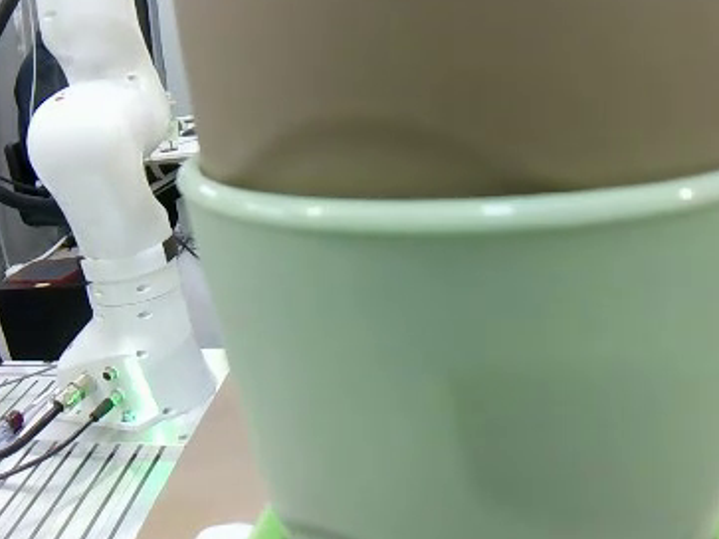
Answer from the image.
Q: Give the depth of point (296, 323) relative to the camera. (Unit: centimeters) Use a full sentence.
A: From the lens, point (296, 323) is about 7.2 cm away.
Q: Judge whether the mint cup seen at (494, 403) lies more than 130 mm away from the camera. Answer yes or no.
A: no
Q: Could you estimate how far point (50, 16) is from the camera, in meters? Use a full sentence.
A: In this image, the depth of point (50, 16) is roughly 0.695 m.
